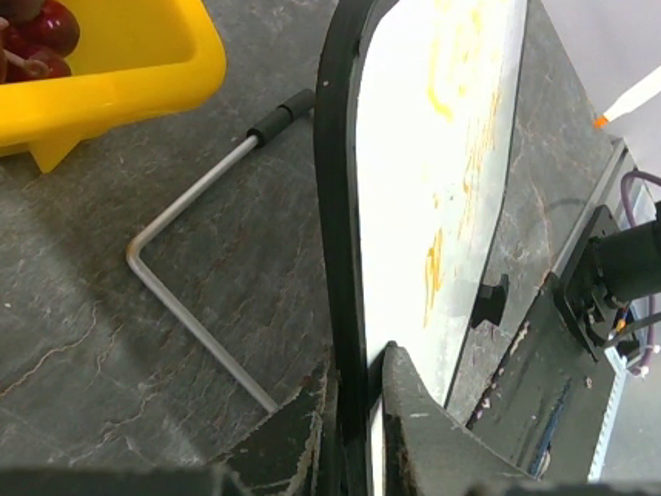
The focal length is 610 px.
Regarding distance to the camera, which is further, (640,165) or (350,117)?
(640,165)

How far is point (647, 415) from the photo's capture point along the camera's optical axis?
0.53 metres

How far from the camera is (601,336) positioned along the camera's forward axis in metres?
0.49

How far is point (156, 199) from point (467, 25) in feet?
0.44

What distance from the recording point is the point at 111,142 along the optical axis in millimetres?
239

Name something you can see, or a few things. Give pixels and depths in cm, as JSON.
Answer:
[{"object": "yellow tray", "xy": [99, 83], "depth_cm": 16.9}]

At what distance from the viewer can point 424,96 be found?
0.483 feet

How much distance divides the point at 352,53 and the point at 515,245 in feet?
1.25

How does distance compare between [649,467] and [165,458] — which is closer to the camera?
[165,458]

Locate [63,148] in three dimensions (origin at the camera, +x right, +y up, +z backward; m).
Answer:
(-0.082, 0.031, -0.194)

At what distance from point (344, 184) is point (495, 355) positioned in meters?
0.31

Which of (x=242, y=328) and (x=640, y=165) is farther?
(x=640, y=165)

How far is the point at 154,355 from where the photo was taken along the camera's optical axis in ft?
0.72

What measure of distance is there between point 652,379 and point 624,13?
425mm

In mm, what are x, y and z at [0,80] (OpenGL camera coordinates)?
(-87, 44, -167)

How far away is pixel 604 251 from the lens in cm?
51.8

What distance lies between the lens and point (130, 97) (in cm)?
17.5

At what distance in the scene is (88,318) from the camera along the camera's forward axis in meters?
0.21
